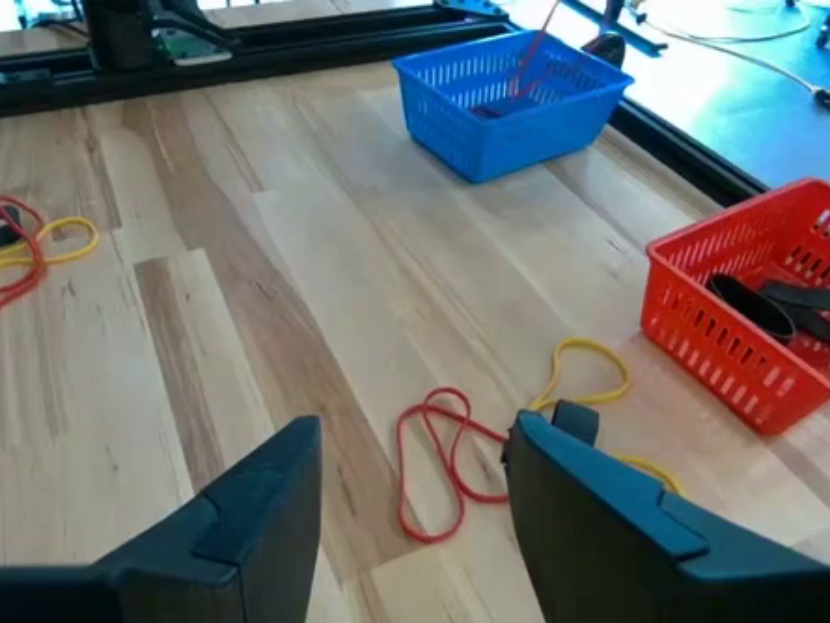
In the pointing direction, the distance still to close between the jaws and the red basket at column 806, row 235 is 275 mm.
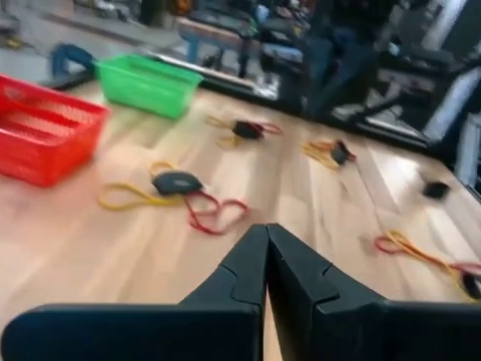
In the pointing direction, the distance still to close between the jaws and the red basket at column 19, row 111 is 288 mm.
